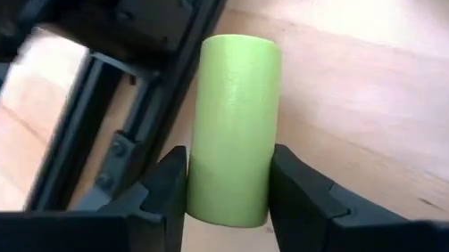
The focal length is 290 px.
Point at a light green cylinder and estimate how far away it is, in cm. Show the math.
Position in the image: (235, 131)
Edges: (225, 224), (244, 36)
Size in the image = sqrt((244 - 225)^2 + (224 - 36)^2) = 189 px
Real size ≈ 6.1 cm
Depth = focal length * real size / size in the image = 290 * 6.1 / 189 = 9.4 cm
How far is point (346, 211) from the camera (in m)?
0.06
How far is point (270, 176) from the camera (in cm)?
9.3
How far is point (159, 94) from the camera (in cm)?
16.5
